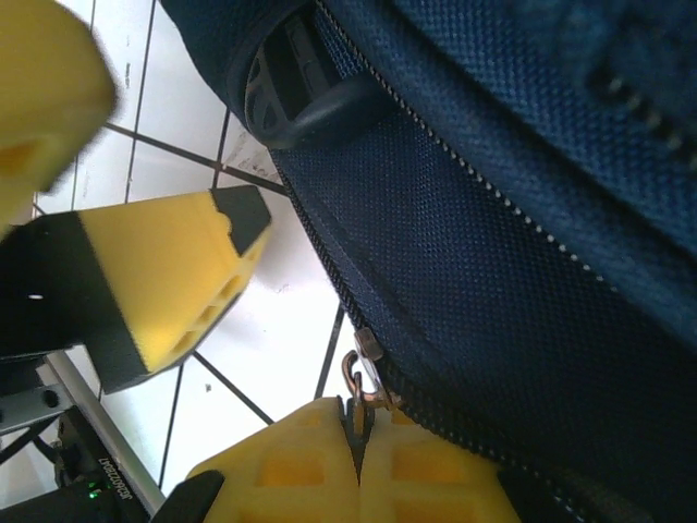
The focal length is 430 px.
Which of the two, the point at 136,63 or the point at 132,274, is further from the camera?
the point at 136,63

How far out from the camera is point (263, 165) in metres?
0.193

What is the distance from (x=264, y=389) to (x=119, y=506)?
0.565 feet

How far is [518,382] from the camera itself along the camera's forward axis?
68mm

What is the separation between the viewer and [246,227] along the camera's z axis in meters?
0.136

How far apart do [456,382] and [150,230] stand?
10.6 centimetres

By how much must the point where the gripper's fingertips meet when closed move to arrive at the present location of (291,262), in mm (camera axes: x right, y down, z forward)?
(-26, -36, 89)

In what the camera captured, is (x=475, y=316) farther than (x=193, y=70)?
No

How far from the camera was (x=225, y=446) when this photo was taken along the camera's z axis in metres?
0.215

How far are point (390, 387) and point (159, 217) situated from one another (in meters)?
0.095

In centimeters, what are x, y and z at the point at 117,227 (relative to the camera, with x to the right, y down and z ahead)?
(-7.3, -1.2, 13.5)

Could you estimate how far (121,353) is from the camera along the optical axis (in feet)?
0.436

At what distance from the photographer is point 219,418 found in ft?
0.717

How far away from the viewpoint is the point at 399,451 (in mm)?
69

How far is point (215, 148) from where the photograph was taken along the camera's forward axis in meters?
0.218

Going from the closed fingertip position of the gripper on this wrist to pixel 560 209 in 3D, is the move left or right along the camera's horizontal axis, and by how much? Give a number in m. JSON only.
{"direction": "right", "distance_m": 0.025}

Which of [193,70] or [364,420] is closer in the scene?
[364,420]

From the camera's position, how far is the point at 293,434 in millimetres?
74

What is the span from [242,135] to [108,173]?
0.523 feet

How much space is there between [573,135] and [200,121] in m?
0.212

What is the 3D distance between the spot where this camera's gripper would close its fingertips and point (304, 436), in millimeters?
22

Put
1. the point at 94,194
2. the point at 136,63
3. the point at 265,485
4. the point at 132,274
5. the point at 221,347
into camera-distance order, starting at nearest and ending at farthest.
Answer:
the point at 265,485, the point at 132,274, the point at 221,347, the point at 136,63, the point at 94,194

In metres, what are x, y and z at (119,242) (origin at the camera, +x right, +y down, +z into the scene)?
(-0.072, -0.007, 0.134)

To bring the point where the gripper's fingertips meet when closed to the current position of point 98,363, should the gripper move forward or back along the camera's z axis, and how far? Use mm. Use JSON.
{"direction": "forward", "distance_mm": 40}

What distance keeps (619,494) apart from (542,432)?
0.048 ft

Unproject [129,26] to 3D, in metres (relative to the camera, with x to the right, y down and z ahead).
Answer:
(-0.145, -0.158, 0.281)

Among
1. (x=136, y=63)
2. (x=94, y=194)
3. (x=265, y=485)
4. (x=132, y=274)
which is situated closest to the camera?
(x=265, y=485)
